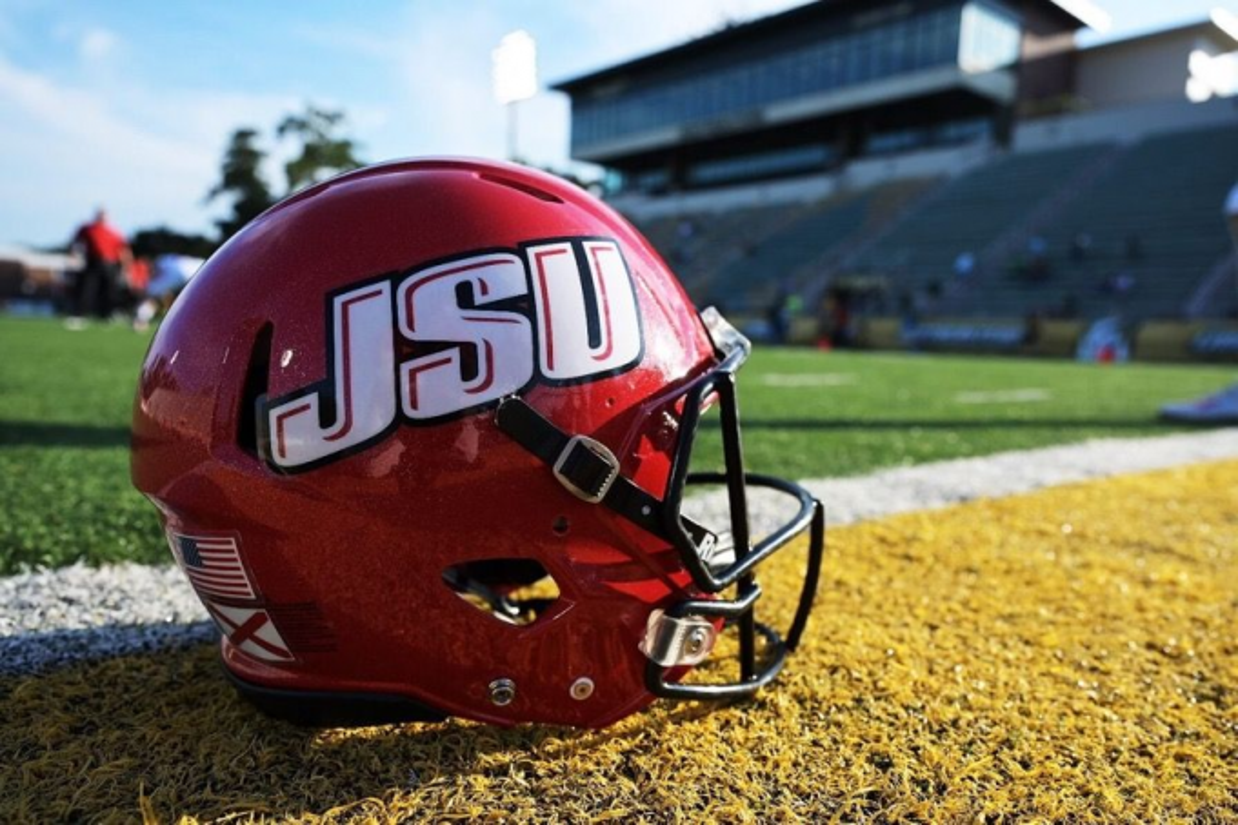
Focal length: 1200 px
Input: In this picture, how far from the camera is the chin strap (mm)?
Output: Approximately 549 millimeters.
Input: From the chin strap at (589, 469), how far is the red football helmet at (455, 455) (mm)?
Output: Just about 62 millimeters.
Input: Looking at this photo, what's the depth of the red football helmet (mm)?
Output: It's roughly 548 millimeters from the lens.
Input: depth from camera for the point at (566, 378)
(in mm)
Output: Approximately 551 millimeters.
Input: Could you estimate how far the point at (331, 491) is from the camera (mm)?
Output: Around 549 millimeters.
